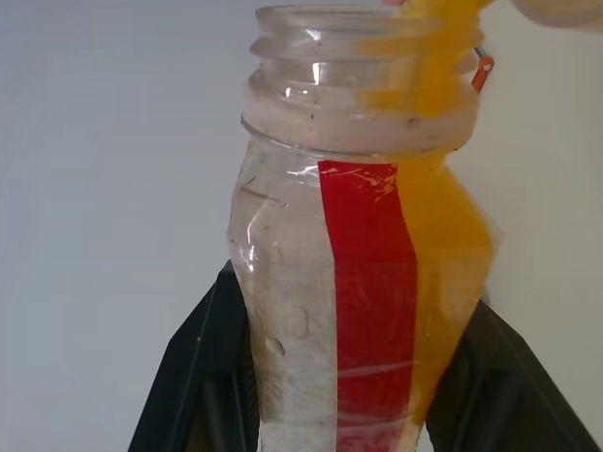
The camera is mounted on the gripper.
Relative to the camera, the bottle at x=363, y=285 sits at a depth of 60 mm.
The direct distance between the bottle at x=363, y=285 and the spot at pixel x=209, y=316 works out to 28 mm.
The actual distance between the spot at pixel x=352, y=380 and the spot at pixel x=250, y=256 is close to 28 mm.
